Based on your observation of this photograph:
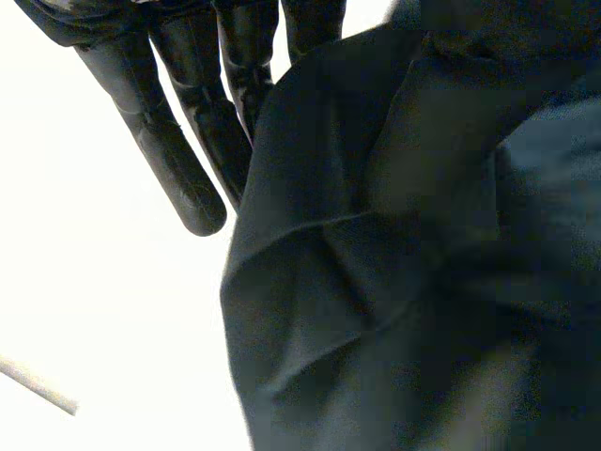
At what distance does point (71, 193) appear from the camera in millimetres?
512

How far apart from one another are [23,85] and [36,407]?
449 millimetres

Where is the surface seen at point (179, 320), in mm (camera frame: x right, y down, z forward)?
(-183, 139, 554)

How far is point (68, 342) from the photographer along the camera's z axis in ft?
1.818

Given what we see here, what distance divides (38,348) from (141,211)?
0.257 m

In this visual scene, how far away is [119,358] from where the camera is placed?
1.901 feet

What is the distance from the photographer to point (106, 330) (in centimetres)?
56.6

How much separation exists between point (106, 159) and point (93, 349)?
11.59 inches

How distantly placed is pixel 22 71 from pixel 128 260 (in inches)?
11.02

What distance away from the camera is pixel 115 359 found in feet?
1.898

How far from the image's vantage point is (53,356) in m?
0.554

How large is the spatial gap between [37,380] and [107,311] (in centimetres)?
14.6

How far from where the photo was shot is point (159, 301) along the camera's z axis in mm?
578

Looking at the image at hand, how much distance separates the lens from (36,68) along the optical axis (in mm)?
470

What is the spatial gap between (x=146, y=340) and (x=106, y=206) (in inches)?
8.65

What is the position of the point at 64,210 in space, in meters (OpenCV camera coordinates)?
(-0.333, -0.025, 0.514)

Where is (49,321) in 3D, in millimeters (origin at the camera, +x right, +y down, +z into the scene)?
(-374, 138, 541)

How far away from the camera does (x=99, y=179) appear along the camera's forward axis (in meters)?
0.518
